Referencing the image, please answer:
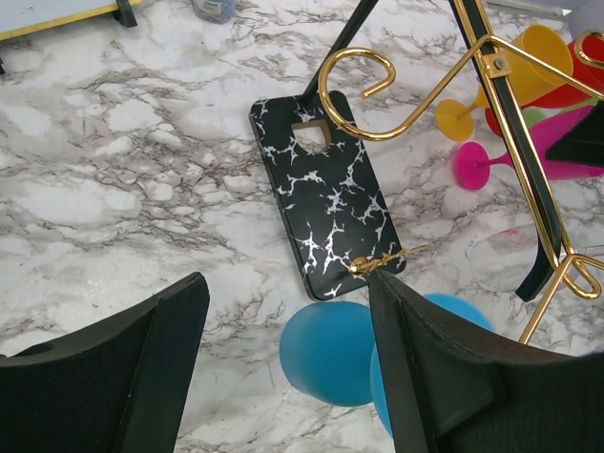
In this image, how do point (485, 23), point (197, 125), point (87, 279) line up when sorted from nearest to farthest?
point (485, 23), point (87, 279), point (197, 125)

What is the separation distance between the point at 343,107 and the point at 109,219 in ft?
1.075

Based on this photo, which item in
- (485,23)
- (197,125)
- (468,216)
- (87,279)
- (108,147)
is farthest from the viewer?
(468,216)

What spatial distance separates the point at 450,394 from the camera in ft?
0.225

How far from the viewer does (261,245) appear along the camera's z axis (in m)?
0.451

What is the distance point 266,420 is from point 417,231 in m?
0.313

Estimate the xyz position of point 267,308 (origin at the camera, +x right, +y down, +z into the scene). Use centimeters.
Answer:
(-4.0, 9.6, 43.5)

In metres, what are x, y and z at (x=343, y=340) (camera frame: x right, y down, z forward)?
(0.027, 0.073, 0.238)

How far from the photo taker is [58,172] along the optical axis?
39.9 centimetres

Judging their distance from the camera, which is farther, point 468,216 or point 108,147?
point 468,216

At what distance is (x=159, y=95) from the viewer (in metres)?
0.454

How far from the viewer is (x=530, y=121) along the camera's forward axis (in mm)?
650

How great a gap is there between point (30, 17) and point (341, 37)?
326 mm

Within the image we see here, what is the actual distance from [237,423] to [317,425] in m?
0.092

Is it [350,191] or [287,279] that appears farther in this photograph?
[350,191]

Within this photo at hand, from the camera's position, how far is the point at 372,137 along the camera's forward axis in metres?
0.194

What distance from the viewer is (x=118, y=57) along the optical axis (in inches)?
17.69

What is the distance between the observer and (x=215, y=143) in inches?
18.20

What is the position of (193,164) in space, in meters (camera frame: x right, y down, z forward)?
(-0.130, -0.074, 0.447)

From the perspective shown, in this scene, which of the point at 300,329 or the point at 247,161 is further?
the point at 247,161

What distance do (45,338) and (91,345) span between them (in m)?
0.360

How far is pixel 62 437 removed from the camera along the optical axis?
62 mm

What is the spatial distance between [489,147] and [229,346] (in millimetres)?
513
